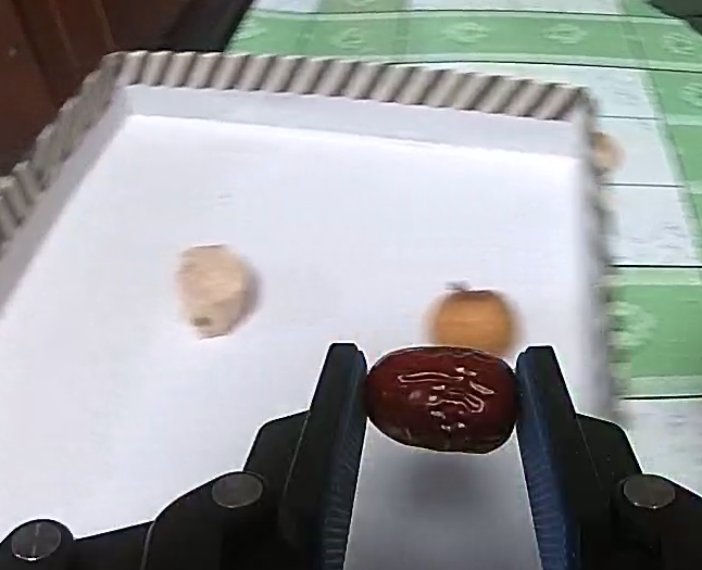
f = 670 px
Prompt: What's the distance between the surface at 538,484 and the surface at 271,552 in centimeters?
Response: about 4.1 cm

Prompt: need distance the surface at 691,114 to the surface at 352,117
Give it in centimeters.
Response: about 17.1 cm

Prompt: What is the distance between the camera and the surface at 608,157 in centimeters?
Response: about 28.4 cm

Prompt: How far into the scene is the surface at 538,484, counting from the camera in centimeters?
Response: about 9.3 cm

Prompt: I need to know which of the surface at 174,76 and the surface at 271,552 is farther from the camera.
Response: the surface at 174,76

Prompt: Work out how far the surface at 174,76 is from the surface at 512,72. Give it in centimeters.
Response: about 17.5 cm

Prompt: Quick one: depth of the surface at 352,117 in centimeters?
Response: about 29.3 cm

